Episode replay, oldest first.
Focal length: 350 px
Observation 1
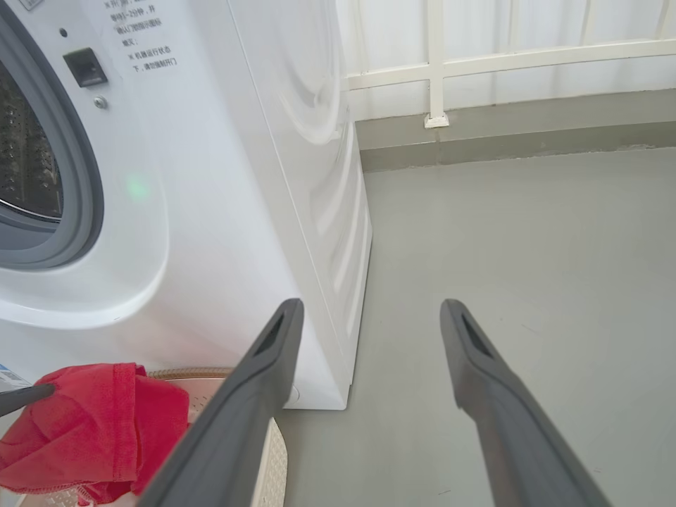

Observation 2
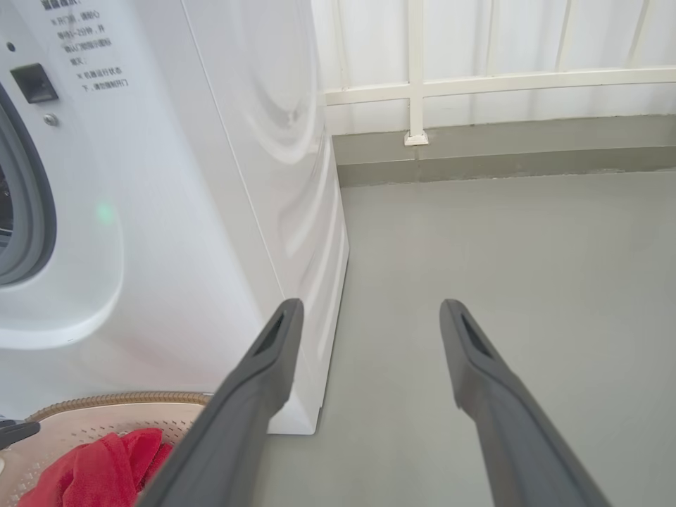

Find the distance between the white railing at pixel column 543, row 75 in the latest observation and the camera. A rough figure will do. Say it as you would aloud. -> ninety-six centimetres
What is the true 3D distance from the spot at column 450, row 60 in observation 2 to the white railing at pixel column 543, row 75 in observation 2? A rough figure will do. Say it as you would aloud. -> twenty-eight centimetres
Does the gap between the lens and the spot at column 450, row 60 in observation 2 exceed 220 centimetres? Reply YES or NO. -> NO
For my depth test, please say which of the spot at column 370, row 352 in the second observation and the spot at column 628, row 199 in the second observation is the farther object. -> the spot at column 628, row 199 in the second observation
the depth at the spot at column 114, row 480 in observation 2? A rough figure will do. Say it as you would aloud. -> thirty-five centimetres
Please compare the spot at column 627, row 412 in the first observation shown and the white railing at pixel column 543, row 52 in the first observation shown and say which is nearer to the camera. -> the spot at column 627, row 412 in the first observation shown
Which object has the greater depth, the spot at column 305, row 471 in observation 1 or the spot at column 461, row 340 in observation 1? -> the spot at column 305, row 471 in observation 1
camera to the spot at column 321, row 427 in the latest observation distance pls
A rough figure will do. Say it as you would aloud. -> forty-eight centimetres
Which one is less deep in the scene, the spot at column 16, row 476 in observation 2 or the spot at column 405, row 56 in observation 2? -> the spot at column 16, row 476 in observation 2
